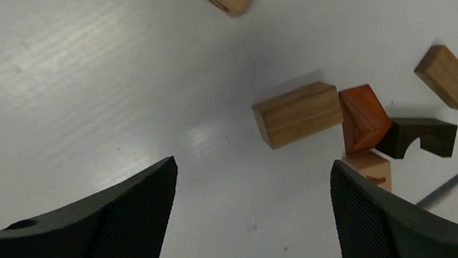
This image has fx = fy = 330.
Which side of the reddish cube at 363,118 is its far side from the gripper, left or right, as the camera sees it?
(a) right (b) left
a
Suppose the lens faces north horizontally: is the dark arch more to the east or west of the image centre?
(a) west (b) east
b
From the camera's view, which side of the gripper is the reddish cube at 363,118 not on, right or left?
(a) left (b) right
a
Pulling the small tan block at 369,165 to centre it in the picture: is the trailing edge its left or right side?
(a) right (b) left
a
